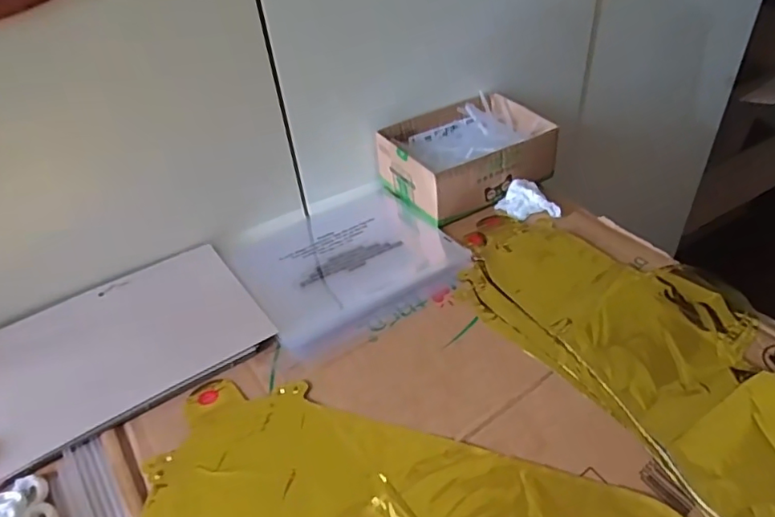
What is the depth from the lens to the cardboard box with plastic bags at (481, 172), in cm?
65.9
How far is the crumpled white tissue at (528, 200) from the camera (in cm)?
63.0
